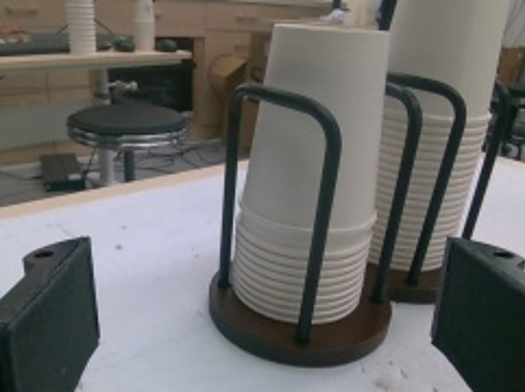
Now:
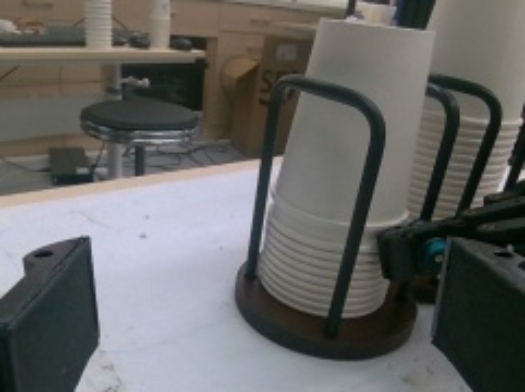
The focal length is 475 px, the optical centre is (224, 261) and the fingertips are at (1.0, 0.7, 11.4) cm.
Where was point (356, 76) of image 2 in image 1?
[312, 81]
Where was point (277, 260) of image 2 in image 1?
[247, 268]
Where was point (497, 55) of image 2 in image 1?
[459, 53]
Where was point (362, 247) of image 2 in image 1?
[327, 252]
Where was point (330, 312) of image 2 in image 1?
[299, 319]
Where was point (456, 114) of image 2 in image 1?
[418, 114]
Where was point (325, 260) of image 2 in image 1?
[290, 266]
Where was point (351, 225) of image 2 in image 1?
[314, 231]
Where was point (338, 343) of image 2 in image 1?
[310, 349]
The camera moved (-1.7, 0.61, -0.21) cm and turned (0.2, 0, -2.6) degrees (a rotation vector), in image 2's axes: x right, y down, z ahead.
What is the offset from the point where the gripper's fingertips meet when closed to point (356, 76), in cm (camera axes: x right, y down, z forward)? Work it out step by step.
Match in image 1: (312, 81)
Lens distortion: small
Corrected for the turn = (312, 81) rotated by (-0.2, 0, 2.6) degrees = (320, 87)
Disparity in x = 320 − 356 = -36 px
Pixels from centre = 320 − 224 = 96 px
Depth = (focal length × move right − pixels from centre × move ahead) ÷ disparity = (475 × (-1.7) − 96 × (-0.21)) ÷ (-36) = (-807.5 − (-20.16)) ÷ (-36) = -787.34 ÷ (-36) = 21.9 cm
Right of the camera = (x − centre x) × depth ÷ focal length = (356 − 224) × 21.9 ÷ 475 = 6.1 cm
Down from the camera = (y − centre y) × depth ÷ focal length = (76 − 261) × 21.9 ÷ 475 = -8.5 cm
From the fingertips = (right, down, depth) − fingertips = (6.1, -8.5, 21.9) − (1.0, 0.7, 11.4) = (5.1, -9.2, 10.5) cm
Between the fingers? no
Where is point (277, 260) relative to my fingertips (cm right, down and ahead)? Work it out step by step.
Match in image 1: (247, 268)
Lens distortion: small
Corrected for the turn = (247, 268) rotated by (-0.2, 0, 2.6) degrees = (247, 271)
Disparity in x = 247 − 277 = -30 px
Pixels from centre = 247 − 224 = 23 px
Depth = (focal length × move right − pixels from centre × move ahead) ÷ disparity = (475 × (-1.7) − 23 × (-0.21)) ÷ (-30) = (-807.5 − (-4.83)) ÷ (-30) = -802.67 ÷ (-30) = 26.8 cm
Right of the camera = (x − centre x) × depth ÷ focal length = (277 − 224) × 26.8 ÷ 475 = 3.0 cm
Down from the camera = (y − centre y) × depth ÷ focal length = (260 − 261) × 26.8 ÷ 475 = -0.1 cm
From the fingertips = (right, down, depth) − fingertips = (3.0, -0.1, 26.8) − (1.0, 0.7, 11.4) = (2.0, -0.8, 15.4) cm
Between the fingers? no
